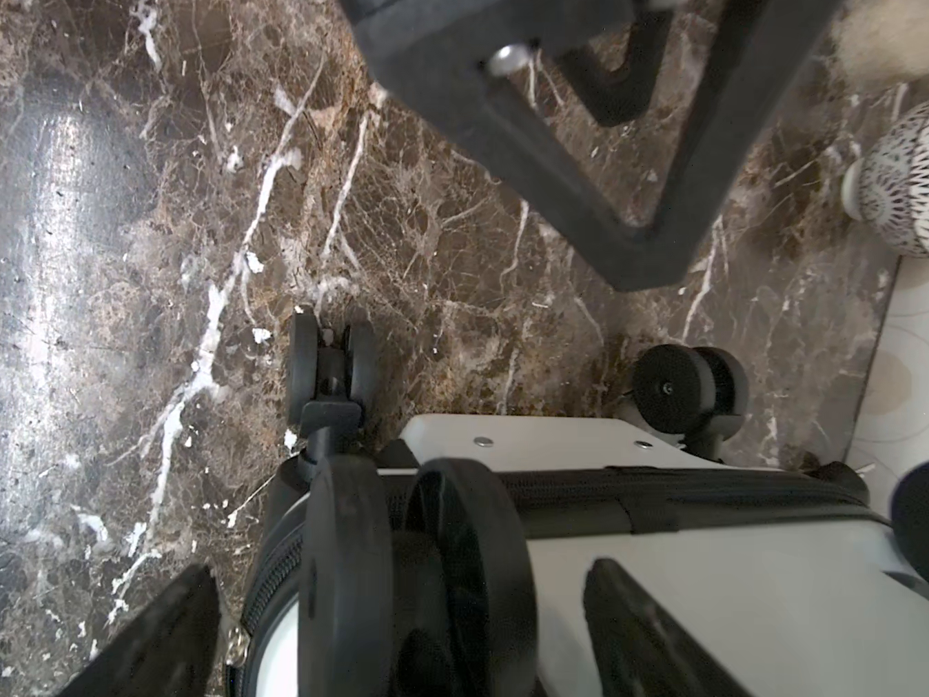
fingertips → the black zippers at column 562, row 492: 111 mm.
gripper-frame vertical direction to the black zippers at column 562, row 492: Down.
